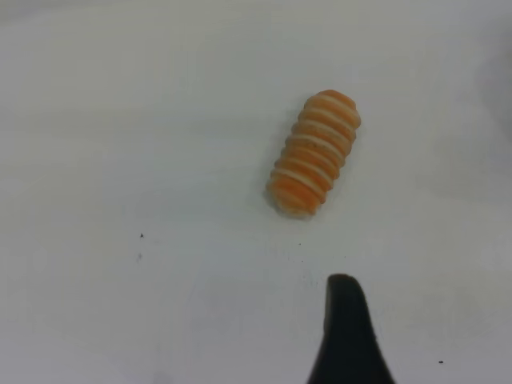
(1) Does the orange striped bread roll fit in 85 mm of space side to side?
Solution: Yes.
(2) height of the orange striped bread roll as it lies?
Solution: Approx. 40 mm.
